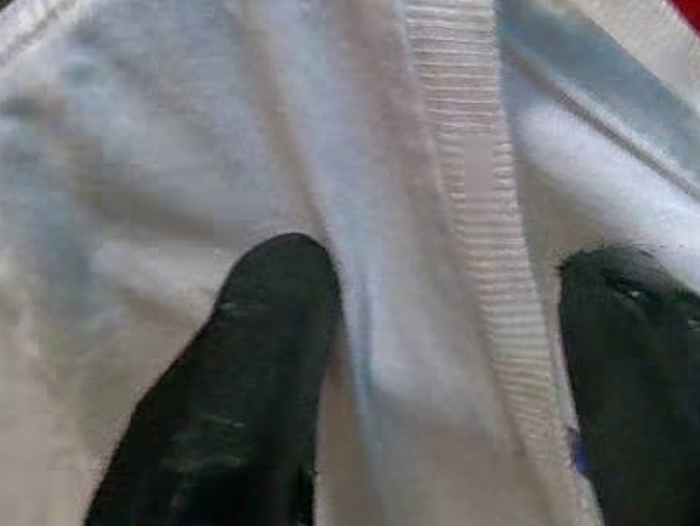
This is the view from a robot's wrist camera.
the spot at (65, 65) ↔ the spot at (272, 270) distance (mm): 42
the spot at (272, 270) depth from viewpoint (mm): 94
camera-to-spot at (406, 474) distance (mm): 112
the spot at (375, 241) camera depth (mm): 99
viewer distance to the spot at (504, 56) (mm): 93
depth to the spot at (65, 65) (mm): 100
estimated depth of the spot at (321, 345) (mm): 91
